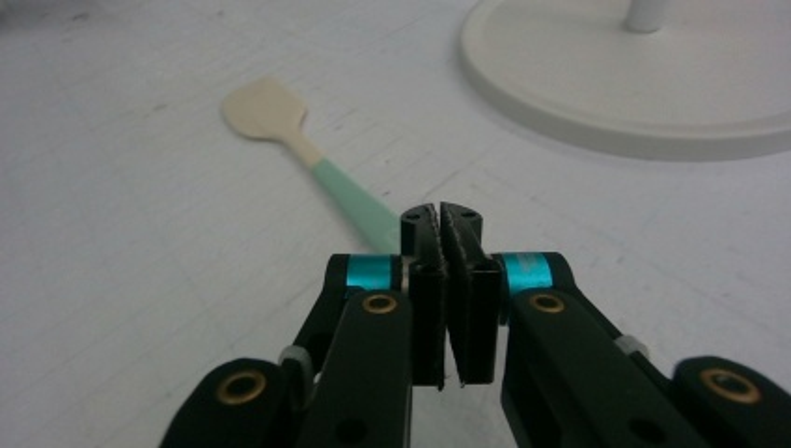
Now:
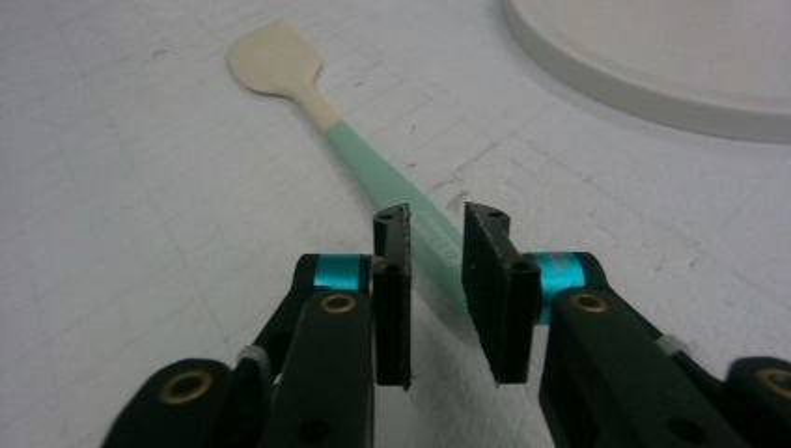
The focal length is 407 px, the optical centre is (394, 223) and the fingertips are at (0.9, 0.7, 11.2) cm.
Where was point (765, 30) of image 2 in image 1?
[671, 71]
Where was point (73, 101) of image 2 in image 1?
[82, 152]
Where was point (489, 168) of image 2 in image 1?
[453, 192]
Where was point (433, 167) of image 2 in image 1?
[405, 193]
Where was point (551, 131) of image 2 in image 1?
[503, 159]
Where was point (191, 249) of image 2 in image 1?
[196, 273]
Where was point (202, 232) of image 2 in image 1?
[205, 258]
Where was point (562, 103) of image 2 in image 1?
[511, 136]
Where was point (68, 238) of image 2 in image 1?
[83, 270]
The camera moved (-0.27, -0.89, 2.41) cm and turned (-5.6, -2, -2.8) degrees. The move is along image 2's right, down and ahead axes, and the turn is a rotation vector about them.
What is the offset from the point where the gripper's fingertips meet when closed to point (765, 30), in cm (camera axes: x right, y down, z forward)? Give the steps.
Match in image 1: (671, 71)
Lens distortion: small
With the camera's turn undone = (671, 71) rotated by (5.6, 2, 2.8) degrees = (713, 34)
Shift in x = 713 - 765 = -52 px
Pixels from centre = 713 - 394 = 319 px
Depth = (focal length * move right - pixels from centre * move ahead) / shift = (407 * (-0.27) - 319 * 2.41) / (-52) = (-109.89 - 768.79) / (-52) = -878.68 / (-52) = 16.9 cm
Right of the camera = (x - centre x) * depth / focal length = (765 - 394) * 16.9 / 407 = 15.4 cm
Down from the camera = (y - centre y) * depth / focal length = (30 - 223) * 16.9 / 407 = -8.0 cm
From the fingertips = (right, down, depth) - fingertips = (15.4, -8.0, 16.9) - (0.9, 0.7, 11.2) = (14.5, -8.7, 5.7) cm
Between the fingers? no
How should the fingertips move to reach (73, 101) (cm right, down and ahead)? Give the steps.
Match in image 1: (82, 152)
Lens distortion: small
With the camera's turn undone = (82, 152) rotated by (5.6, 2, 2.8) degrees = (102, 98)
Shift in x = 102 - 73 = 29 px
Pixels from centre = 102 - 394 = -292 px
Depth = (focal length * move right - pixels from centre * move ahead) / shift = (407 * (-0.27) - (-292) * 2.41) / 29 = (-109.89 - (-703.72)) / 29 = 593.83 / 29 = 20.5 cm
Right of the camera ~ -16.4 cm
Down from the camera ~ -6.2 cm
From the fingertips = (right, down, depth) - fingertips = (-16.4, -6.2, 20.5) - (0.9, 0.7, 11.2) = (-17.3, -6.9, 9.3) cm
Between the fingers? no
